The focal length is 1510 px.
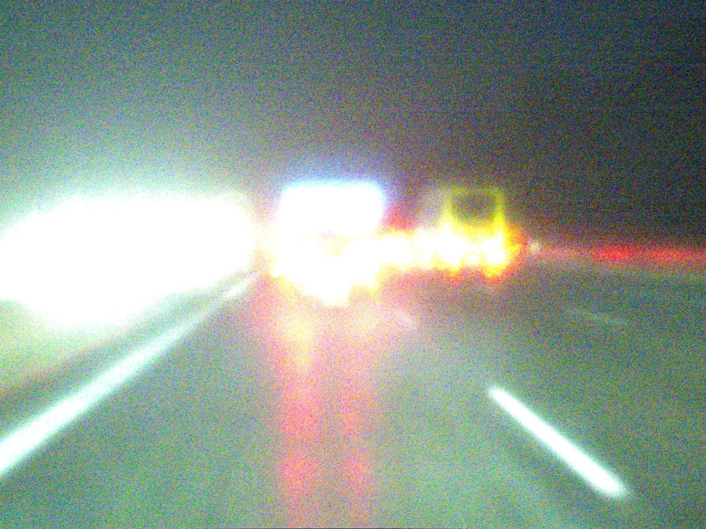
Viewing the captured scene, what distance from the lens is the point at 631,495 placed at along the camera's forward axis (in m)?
9.15

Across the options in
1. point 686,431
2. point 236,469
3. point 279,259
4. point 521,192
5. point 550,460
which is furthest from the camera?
point 521,192

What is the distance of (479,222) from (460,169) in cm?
259

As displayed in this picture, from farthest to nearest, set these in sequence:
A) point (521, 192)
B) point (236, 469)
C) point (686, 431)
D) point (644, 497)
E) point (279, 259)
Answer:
point (521, 192)
point (279, 259)
point (686, 431)
point (236, 469)
point (644, 497)

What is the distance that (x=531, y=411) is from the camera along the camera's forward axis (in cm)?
1341

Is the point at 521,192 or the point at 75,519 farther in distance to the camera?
the point at 521,192

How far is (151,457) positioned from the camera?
1016 centimetres

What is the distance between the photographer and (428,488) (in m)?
9.13

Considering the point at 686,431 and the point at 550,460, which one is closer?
the point at 550,460

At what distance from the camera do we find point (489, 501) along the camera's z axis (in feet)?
29.1

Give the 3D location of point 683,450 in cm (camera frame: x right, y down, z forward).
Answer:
(242, 135, 1111)

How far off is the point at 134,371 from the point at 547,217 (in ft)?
177

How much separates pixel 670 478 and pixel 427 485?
63.1 inches

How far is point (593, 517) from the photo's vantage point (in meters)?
8.41

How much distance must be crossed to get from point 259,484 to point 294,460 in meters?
1.31

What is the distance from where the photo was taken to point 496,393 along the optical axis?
14.8 metres

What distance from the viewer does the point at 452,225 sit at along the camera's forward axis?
69697 millimetres

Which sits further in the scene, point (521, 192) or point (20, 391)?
point (521, 192)

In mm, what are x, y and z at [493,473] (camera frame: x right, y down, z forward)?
(918, 1354, 9860)

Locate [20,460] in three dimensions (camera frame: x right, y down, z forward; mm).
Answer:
(-2256, 1325, 10222)

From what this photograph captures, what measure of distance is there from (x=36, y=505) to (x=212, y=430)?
3084 millimetres

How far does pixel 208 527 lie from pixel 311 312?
2103 centimetres

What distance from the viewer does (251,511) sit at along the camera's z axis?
8.42 meters
